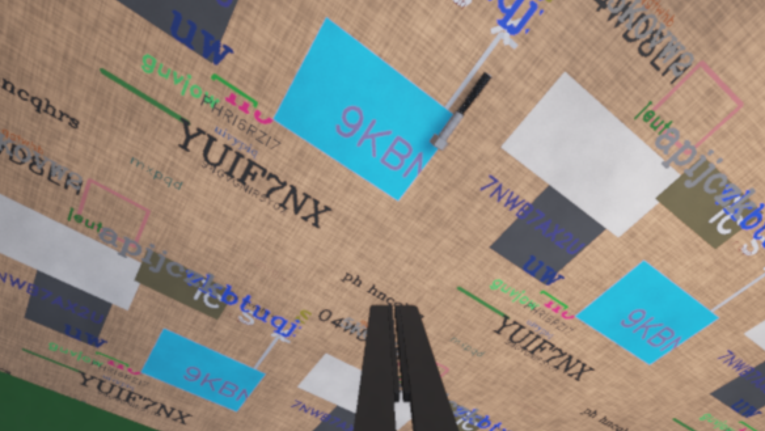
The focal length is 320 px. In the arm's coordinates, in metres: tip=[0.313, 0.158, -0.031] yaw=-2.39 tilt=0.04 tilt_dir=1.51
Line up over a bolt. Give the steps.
Bolt: pixel (460, 113)
Where the gripper would land: (390, 229)
Offset right in the image ≈ 0.030 m
Offset up in the image ≈ 0.065 m
Image right, in the arm's axes = (cos(yaw), sin(yaw)) = (cos(-2.39), sin(-2.39)) = (-0.731, -0.683)
Image up, in the arm's axes = (-sin(yaw), cos(yaw)) = (0.683, -0.731)
Move = offset right × image right + offset up × image up = 0.030 × (-0.731, -0.683) + 0.065 × (0.683, -0.731) = (0.022, -0.068) m
Goal = tip + move = (0.313, 0.158) + (0.022, -0.068) = (0.335, 0.090) m
Length of the move = √(0.022² + (-0.068)²) = 0.071 m
Lined up already (within 0.02 m)? 0.071 ≥ 0.02, so no
